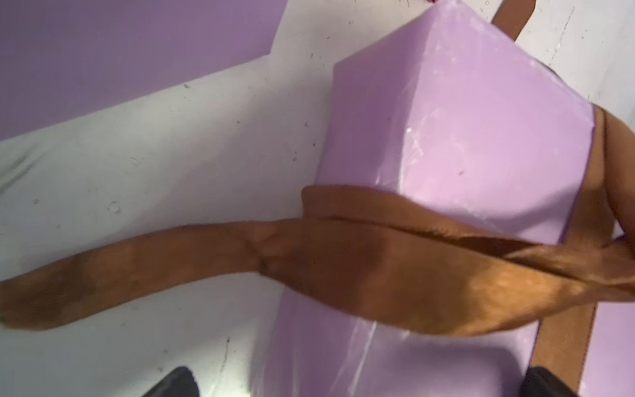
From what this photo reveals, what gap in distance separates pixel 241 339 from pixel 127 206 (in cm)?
6.6

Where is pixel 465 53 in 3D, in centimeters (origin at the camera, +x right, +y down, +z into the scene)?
(4.0, -3.7, 8.4)

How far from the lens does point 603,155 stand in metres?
0.095

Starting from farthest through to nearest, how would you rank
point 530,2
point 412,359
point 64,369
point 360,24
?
point 530,2, point 360,24, point 64,369, point 412,359

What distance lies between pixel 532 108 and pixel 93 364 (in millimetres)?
168

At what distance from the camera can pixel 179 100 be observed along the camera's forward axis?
14.0 cm

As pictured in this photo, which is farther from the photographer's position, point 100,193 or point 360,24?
point 360,24

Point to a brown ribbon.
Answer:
(409, 278)

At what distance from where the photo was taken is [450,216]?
0.078 m

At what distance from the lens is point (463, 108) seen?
0.082 m

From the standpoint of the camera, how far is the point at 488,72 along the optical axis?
85 mm

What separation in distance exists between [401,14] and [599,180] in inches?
5.02

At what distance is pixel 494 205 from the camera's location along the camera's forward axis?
83 millimetres

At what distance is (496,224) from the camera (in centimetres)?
8.2

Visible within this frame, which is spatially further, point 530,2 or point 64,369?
point 530,2

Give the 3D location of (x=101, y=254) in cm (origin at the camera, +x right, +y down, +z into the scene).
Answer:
(-7.3, 1.8, 12.5)

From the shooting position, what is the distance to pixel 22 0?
2.61 inches

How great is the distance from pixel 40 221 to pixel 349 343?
0.378ft
